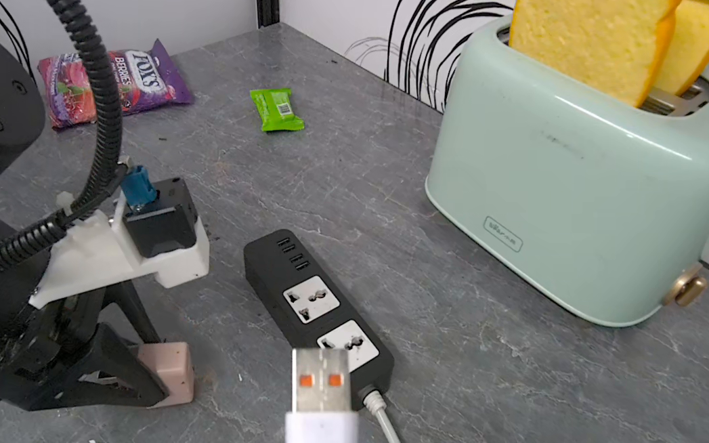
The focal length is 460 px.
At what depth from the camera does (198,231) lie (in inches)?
9.19

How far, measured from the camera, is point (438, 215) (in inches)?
19.06

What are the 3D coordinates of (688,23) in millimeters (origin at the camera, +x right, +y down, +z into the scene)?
(222, -121, 338)

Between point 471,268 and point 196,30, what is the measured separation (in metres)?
0.61

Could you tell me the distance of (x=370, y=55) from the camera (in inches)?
28.79

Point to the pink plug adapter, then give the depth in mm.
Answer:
(173,372), 288 mm

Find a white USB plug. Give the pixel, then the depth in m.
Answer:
(320, 422), 0.086 m

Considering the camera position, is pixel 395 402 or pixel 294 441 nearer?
pixel 294 441

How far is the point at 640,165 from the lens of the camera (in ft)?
1.02

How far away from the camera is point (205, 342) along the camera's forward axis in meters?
0.35

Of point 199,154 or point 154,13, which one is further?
point 154,13

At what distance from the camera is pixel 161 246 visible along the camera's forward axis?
0.23m

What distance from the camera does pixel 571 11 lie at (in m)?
0.33

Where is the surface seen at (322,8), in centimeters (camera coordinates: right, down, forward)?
(-5.5, -31.4, 76.4)

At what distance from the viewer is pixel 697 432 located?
0.34 m

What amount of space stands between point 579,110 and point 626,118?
0.03 m

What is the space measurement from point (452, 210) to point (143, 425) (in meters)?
0.32

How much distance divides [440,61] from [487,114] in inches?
11.37

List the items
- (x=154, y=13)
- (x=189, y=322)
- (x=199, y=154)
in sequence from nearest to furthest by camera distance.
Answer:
(x=189, y=322) < (x=199, y=154) < (x=154, y=13)
